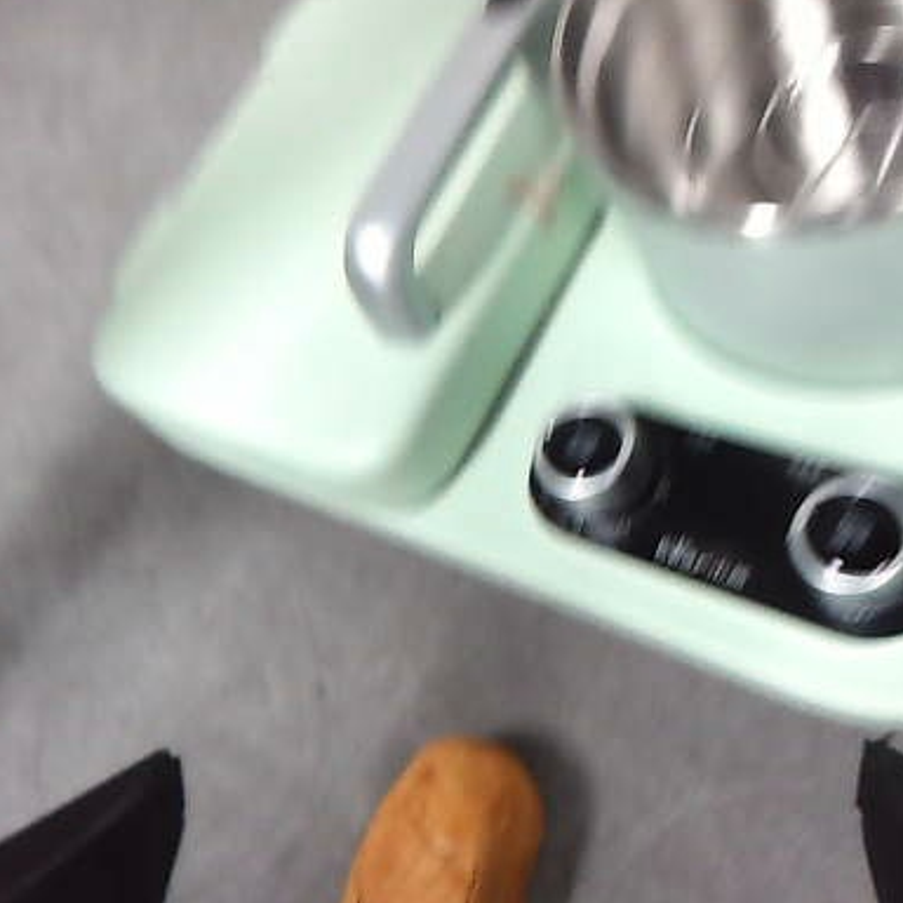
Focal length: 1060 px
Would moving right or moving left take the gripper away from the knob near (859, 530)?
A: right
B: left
B
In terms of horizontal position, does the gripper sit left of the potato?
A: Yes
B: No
B
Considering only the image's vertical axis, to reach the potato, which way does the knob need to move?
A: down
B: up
A
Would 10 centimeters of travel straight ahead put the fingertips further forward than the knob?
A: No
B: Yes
A
